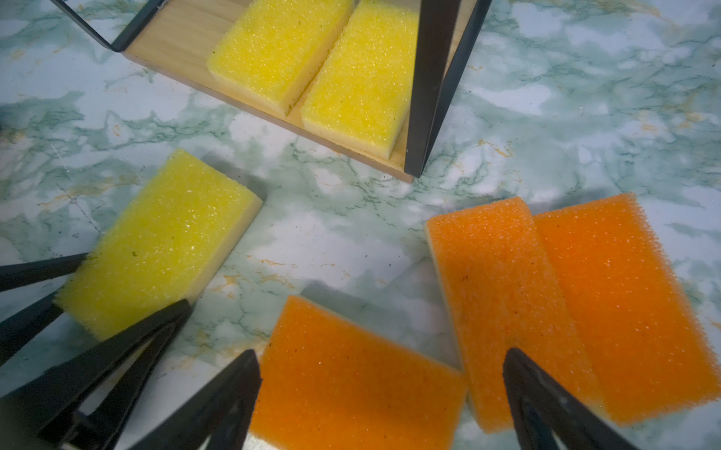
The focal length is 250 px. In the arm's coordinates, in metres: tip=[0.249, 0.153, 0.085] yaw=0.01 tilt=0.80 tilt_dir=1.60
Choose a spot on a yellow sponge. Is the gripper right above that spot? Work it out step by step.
Yellow sponge: pixel (154, 263)
Where the gripper would land: (379, 343)
Offset right in the image ≈ -0.147 m
Offset up in the image ≈ 0.045 m
Image right, in the arm's axes = (cos(yaw), sin(yaw)) = (cos(0.01), sin(0.01)) = (1.000, 0.010)
Image up, in the arm's axes = (-sin(yaw), cos(yaw)) = (-0.010, 1.000)
Move = offset right × image right + offset up × image up = -0.147 × (1.000, 0.010) + 0.045 × (-0.010, 1.000) = (-0.147, 0.044) m
Goal = tip + move = (0.249, 0.153) + (-0.147, 0.044) = (0.102, 0.197) m
Distance to move = √((-0.147)² + 0.044²) = 0.153 m
Lined up (within 0.02 m)? 0.153 ≥ 0.02, so no
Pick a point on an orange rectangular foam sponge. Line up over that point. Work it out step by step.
Orange rectangular foam sponge: pixel (652, 357)
Where the gripper would land: (379, 343)
Offset right in the image ≈ 0.153 m
Offset up in the image ≈ -0.008 m
Image right, in the arm's axes = (cos(yaw), sin(yaw)) = (cos(0.01), sin(0.01)) = (1.000, 0.010)
Image up, in the arm's axes = (-sin(yaw), cos(yaw)) = (-0.010, 1.000)
Move = offset right × image right + offset up × image up = 0.153 × (1.000, 0.010) + (-0.008) × (-0.010, 1.000) = (0.153, -0.006) m
Goal = tip + move = (0.249, 0.153) + (0.153, -0.006) = (0.402, 0.147) m
Distance to move = √(0.153² + (-0.006)²) = 0.153 m
Already lined up (within 0.02 m)? 0.153 ≥ 0.02, so no
